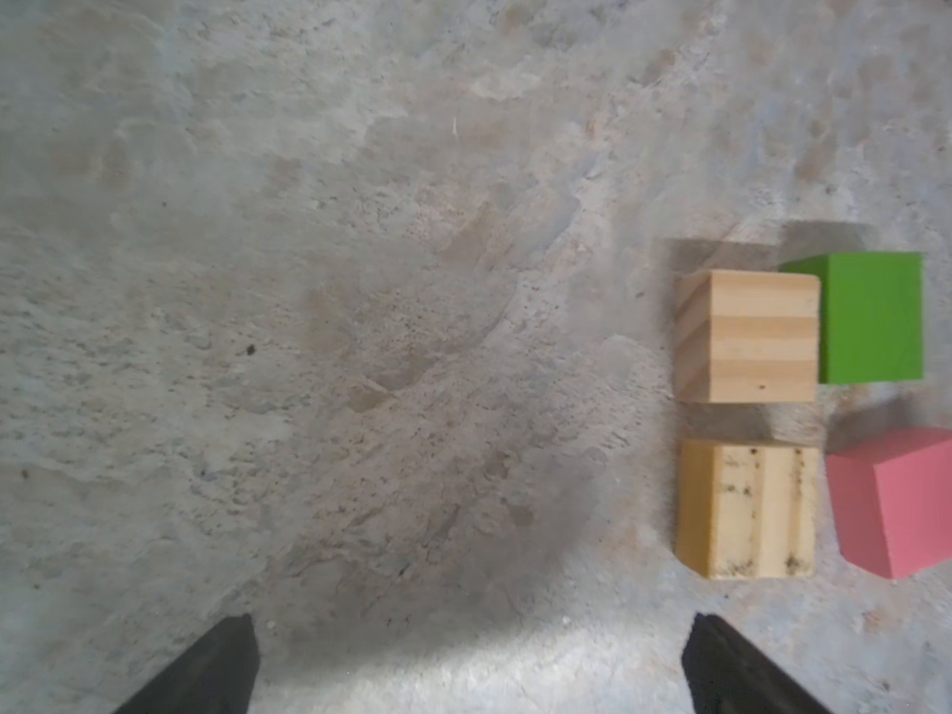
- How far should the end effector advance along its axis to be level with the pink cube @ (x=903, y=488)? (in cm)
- 3.4 cm
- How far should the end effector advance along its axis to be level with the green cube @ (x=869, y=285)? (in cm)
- 5.3 cm
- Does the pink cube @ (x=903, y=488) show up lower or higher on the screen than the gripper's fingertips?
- Higher
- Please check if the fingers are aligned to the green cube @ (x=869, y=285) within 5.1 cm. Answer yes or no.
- No
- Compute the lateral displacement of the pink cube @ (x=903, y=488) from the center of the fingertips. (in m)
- Right by 0.112 m
